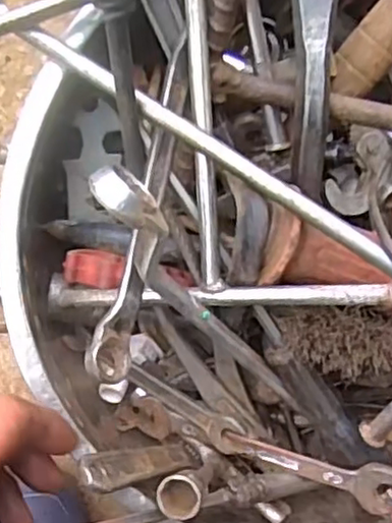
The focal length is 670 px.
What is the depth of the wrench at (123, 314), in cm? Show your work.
Edge pixels: (123, 167), (116, 384)
True size across the view ~ 9.0 cm
Size in the image = sqrt((123 - 116)**2 + (384 - 167)**2) = 217 px
Depth = focal length * true size / size in the image = 670 * 9.0 / 217 = 27.8 cm
